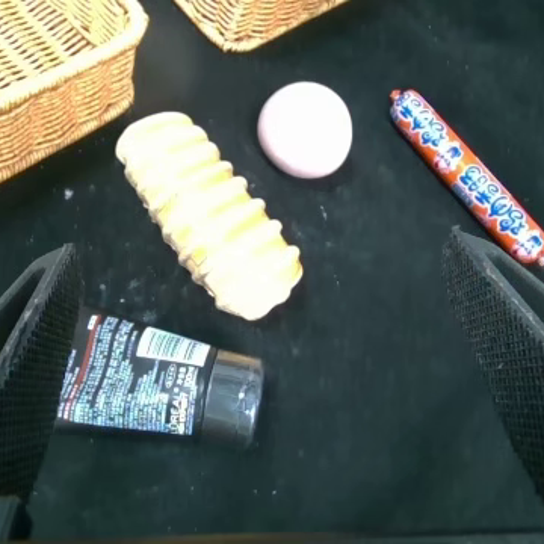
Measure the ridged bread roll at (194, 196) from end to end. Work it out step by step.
Real size ≈ 14.3 cm
Endpoints: (138, 121), (275, 304)
Size in the image = √((275 − 138)² + (304 − 121)²) = 229 px
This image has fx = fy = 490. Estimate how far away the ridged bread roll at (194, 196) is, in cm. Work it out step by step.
Depth = focal length × real size ÷ size in the image = 490 × 14.3 ÷ 229 = 30.6 cm
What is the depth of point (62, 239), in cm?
29.8
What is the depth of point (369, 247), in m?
0.35
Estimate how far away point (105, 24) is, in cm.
31.8
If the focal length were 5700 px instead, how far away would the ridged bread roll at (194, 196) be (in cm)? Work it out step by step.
Depth = focal length × real size ÷ size in the image = 5700 × 14.3 ÷ 229 = 355.9 cm
